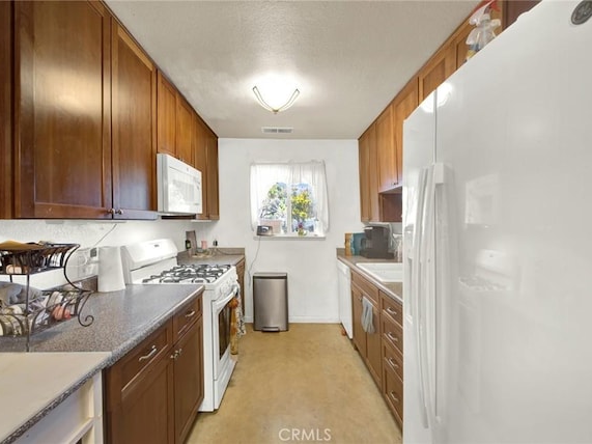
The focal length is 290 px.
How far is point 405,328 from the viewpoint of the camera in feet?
4.33

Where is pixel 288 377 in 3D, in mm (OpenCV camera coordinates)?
(-67, 1336, 2464)

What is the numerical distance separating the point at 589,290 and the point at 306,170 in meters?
3.37

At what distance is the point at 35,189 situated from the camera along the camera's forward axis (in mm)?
971

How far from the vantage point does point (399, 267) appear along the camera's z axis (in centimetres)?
287

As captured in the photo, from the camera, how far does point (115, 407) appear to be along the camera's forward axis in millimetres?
975

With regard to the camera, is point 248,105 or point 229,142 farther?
point 229,142

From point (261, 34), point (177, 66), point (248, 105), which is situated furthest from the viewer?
point (248, 105)

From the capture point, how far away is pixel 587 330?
20.1 inches

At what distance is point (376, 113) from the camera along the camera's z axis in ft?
9.52

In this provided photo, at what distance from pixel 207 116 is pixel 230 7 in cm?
160

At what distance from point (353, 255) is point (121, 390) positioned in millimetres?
2910

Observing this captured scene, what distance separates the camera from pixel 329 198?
3805mm

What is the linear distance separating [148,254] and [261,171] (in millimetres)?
1911

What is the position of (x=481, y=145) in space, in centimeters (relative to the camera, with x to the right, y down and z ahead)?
(48, -20, 76)

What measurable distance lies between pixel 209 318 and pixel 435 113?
5.86ft

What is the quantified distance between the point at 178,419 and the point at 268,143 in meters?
3.07

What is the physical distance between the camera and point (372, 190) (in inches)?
126

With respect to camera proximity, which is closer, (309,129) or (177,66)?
(177,66)

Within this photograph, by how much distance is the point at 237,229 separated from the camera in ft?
12.3

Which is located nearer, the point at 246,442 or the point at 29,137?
the point at 29,137

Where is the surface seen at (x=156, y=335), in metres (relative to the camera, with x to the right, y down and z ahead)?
(-0.64, 0.52, 1.28)

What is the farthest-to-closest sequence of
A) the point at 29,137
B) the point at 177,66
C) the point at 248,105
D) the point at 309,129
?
the point at 309,129 → the point at 248,105 → the point at 177,66 → the point at 29,137
